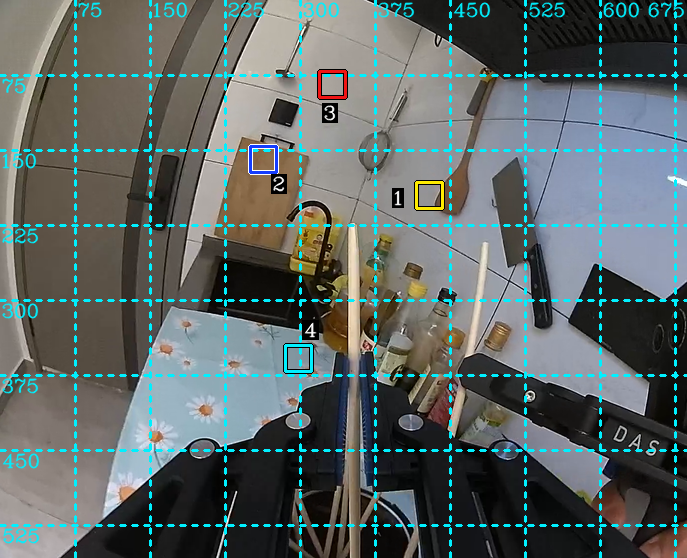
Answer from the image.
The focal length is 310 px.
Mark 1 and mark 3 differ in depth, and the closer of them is mark 1.
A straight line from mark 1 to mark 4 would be 49.6 centimeters long.
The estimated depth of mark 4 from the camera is 63.7 centimeters.
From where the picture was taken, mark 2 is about 100.4 centimeters away.
